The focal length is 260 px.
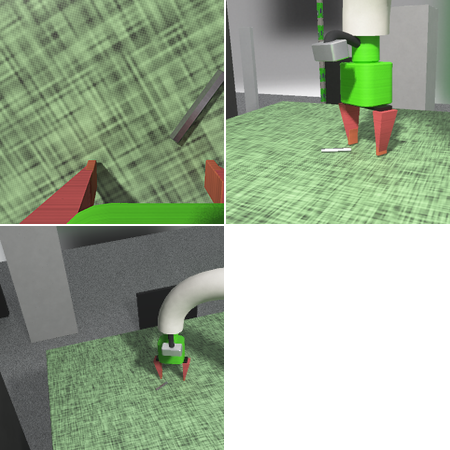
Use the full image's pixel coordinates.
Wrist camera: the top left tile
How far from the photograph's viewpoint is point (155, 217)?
0.07 metres

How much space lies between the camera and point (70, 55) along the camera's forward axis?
0.465 ft

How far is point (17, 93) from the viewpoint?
148 millimetres

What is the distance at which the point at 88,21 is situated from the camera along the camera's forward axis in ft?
0.45

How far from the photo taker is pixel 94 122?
0.15m

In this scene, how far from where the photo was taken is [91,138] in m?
0.15

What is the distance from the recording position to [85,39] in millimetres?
139

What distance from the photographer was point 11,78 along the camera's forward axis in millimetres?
147
